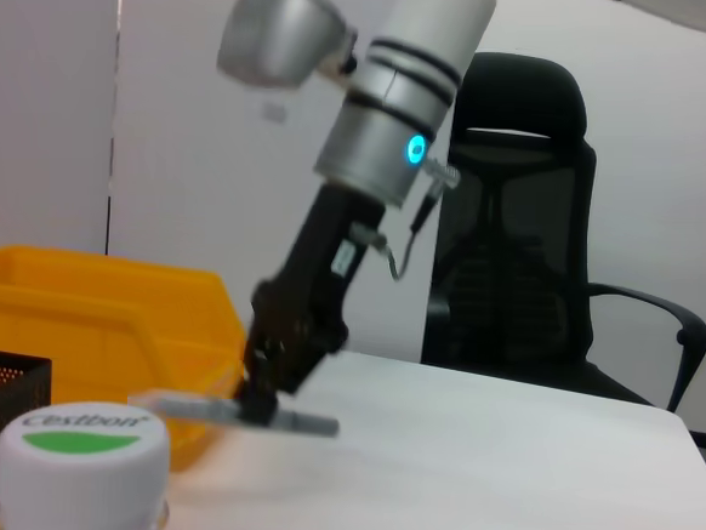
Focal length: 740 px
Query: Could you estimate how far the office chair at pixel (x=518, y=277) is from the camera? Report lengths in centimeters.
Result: The camera is 184.9 centimeters from the office chair at pixel (x=518, y=277).
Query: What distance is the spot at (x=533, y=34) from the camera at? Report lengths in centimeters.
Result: It's about 225.0 centimeters away.
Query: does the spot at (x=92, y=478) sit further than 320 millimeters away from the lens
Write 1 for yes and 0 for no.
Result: 0
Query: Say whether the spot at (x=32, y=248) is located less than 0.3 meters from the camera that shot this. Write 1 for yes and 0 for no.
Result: 0
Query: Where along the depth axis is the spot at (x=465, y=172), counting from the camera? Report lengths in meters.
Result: Maybe 1.855 meters.
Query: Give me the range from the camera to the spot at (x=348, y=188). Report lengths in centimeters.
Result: Roughly 43.3 centimeters.
